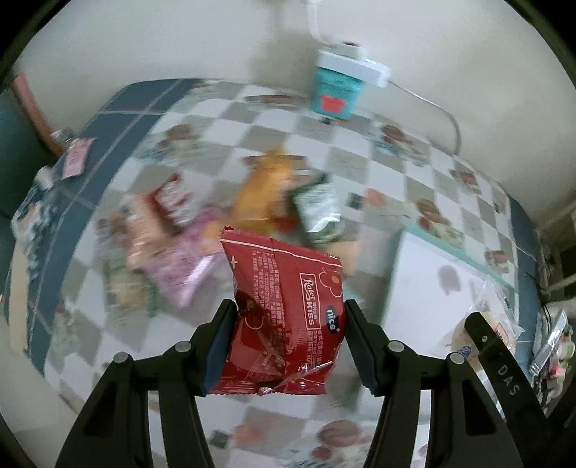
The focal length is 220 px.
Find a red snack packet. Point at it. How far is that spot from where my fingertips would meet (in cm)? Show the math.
Where the fingertips would meet: at (286, 305), depth ≈ 13.1 cm
Red snack packet: at (291, 322), depth ≈ 8.9 cm
Ahead = object depth - fingertip depth = 8.9 - 13.1 = -4.2 cm
Right of the fingertips ≈ 0.2 cm
Down from the fingertips ≈ -0.3 cm
Straight-line distance = √(ahead² + right² + down²) = √((-4.2)² + 0.2² + (-0.3)²) = 4.2 cm
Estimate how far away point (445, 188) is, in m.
0.321
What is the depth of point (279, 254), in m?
0.102
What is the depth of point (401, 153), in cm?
33.7
